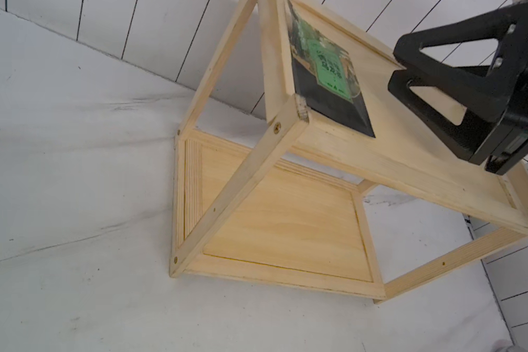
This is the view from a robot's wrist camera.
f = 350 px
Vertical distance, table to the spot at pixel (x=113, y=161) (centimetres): 0
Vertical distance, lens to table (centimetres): 33
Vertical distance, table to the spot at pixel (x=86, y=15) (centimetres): 3
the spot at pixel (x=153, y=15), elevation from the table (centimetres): 7
